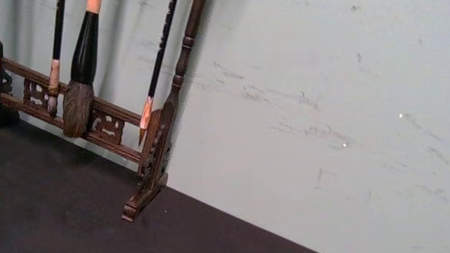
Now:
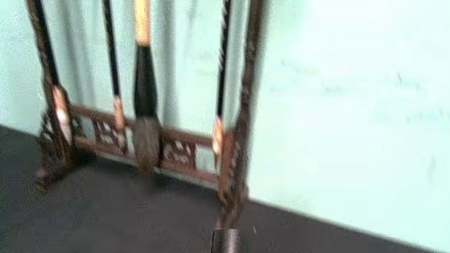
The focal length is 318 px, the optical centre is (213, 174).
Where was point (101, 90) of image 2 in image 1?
[39, 56]
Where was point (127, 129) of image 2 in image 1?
[60, 94]
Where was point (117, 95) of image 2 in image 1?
[56, 59]
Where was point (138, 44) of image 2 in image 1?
[87, 12]
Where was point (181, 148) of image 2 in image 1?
[110, 121]
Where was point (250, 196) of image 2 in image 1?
[168, 183]
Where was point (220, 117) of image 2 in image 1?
[152, 97]
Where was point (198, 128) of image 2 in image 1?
[130, 108]
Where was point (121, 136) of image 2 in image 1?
[53, 98]
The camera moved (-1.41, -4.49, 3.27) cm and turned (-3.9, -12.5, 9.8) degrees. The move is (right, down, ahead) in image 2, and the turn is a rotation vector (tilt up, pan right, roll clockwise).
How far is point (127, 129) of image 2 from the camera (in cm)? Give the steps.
Same point in image 1: (60, 94)
Lens distortion: small
Without the rotation = (60, 94) rotated by (3.9, 12.5, -9.8) degrees = (124, 98)
Shift in y = 98 - 129 = -31 px
Pixels from centre = 98 - 174 = -76 px
Depth = (focal length * move down - pixels from centre * move ahead) / shift = (318 * (-4.49) - (-76) * 3.27) / (-31) = (-1427.82 - (-248.52)) / (-31) = -1179.3 / (-31) = 38.0 cm
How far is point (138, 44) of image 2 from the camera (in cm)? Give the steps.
Same point in image 1: (87, 12)
Lens distortion: small
Without the rotation = (87, 12) rotated by (3.9, 12.5, -9.8) degrees = (133, 14)
Shift in y = 14 - 44 = -30 px
Pixels from centre = 14 - 174 = -160 px
Depth = (focal length * move down - pixels from centre * move ahead) / shift = (318 * (-4.49) - (-160) * 3.27) / (-30) = (-1427.82 - (-523.2)) / (-30) = -904.62 / (-30) = 30.2 cm
